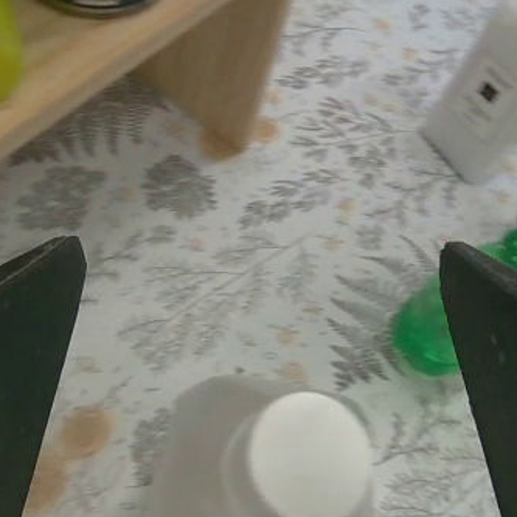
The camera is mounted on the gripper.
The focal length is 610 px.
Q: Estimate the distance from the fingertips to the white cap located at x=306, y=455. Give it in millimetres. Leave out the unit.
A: 70
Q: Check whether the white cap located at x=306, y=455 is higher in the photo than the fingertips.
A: no
